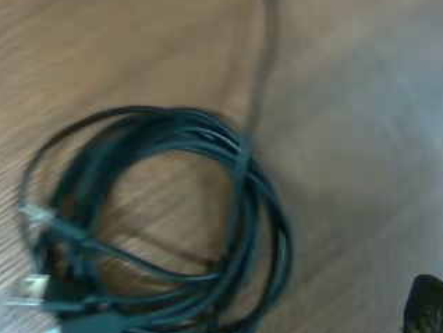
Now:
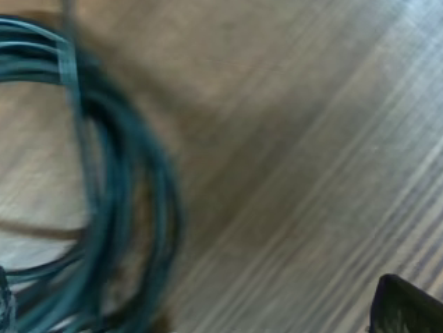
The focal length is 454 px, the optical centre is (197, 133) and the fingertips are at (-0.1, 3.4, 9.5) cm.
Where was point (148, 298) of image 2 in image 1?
[257, 317]
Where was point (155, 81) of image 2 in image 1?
[284, 176]
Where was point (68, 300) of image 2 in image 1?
[202, 304]
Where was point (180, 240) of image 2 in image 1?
[284, 286]
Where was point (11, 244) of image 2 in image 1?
[161, 256]
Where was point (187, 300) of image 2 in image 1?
[267, 329]
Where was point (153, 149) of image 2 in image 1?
[277, 220]
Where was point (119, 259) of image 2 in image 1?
[240, 288]
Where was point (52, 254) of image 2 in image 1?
[190, 270]
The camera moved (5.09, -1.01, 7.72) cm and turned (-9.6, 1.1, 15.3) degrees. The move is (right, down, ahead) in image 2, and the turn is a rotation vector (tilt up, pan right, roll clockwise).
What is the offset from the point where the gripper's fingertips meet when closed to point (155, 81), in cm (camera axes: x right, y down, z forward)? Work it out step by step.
Same point in image 1: (284, 176)
Lens distortion: small
Corrected for the turn = (284, 176) rotated by (9.6, -1.1, -15.3) degrees = (273, 77)
Shift in x = 273 - 155 = 118 px
Pixels from centre = 273 - 197 = 76 px
Depth = (focal length × move right - pixels from centre × move ahead) / shift = (454 × 5.09 - 76 × 7.72) / 118 = (2310.86 - 586.72) / 118 = 1724.14 / 118 = 14.6 cm
Right of the camera = (x - centre x) × depth / focal length = (155 - 197) × 14.6 / 454 = -1.4 cm
Down from the camera = (y - centre y) × depth / focal length = (81 - 133) × 14.6 / 454 = -1.7 cm
Offset = (right, down, depth) - fingertips = (-1.4, -1.7, 14.6) - (-0.1, 3.4, 9.5) = (-1.3, -5.1, 5.1) cm
Would the fingertips close on that exact spot? no
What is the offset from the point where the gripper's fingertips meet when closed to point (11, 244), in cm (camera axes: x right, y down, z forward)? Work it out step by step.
Same point in image 1: (161, 256)
Lens distortion: small
Corrected for the turn = (161, 256) rotated by (9.6, -1.1, -15.3) degrees = (176, 184)
Shift in x = 176 - 11 = 165 px
Pixels from centre = 176 - 197 = -21 px
Depth = (focal length × move right - pixels from centre × move ahead) / shift = (454 × 5.09 - (-21) × 7.72) / 165 = (2310.86 - (-162.12)) / 165 = 2472.98 / 165 = 15.0 cm
Right of the camera = (x - centre x) × depth / focal length = (11 - 197) × 15.0 / 454 = -6.1 cm
Down from the camera = (y - centre y) × depth / focal length = (244 - 133) × 15.0 / 454 = 3.7 cm
Offset = (right, down, depth) - fingertips = (-6.1, 3.7, 15.0) - (-0.1, 3.4, 9.5) = (-6.0, 0.3, 5.5) cm
Would the fingertips close on that exact spot? no
